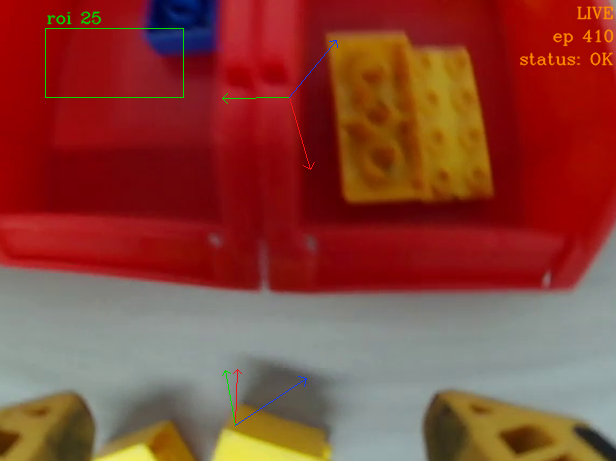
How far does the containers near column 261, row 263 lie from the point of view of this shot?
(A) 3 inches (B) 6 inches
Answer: B
